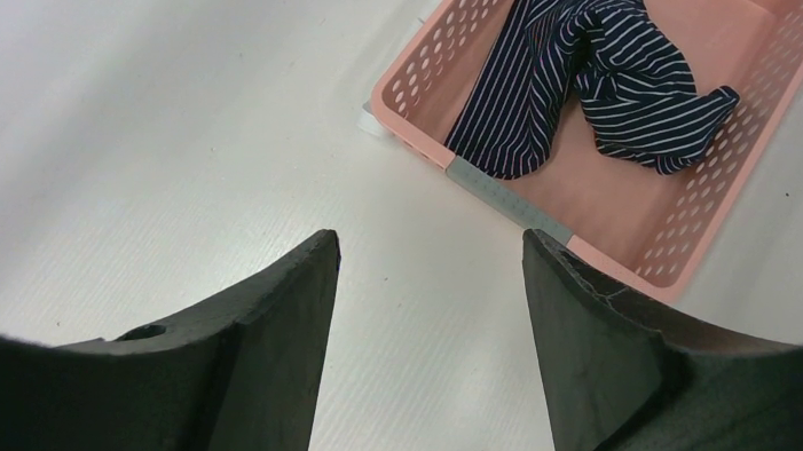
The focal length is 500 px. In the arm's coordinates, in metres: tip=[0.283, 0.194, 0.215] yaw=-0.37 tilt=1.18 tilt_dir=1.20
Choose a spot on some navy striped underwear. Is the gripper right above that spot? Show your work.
Navy striped underwear: pixel (583, 46)
Going straight down, the gripper lands at: (432, 290)
Gap right in the picture ≈ 0.097 m
Gap up in the picture ≈ 0.144 m
Picture right, in the arm's axes = (cos(yaw), sin(yaw)) = (cos(-0.37), sin(-0.37)) = (0.932, -0.362)
Picture up, in the arm's axes = (-sin(yaw), cos(yaw)) = (0.362, 0.932)
Move = gap right · picture right + gap up · picture up = 0.097 · (0.932, -0.362) + 0.144 · (0.362, 0.932) = (0.143, 0.099) m
Target = tip + move = (0.283, 0.194) + (0.143, 0.099) = (0.426, 0.293) m
Distance to move = √(0.143² + 0.099²) = 0.174 m
Lined up (within 0.02 m)? 0.174 ≥ 0.02, so no
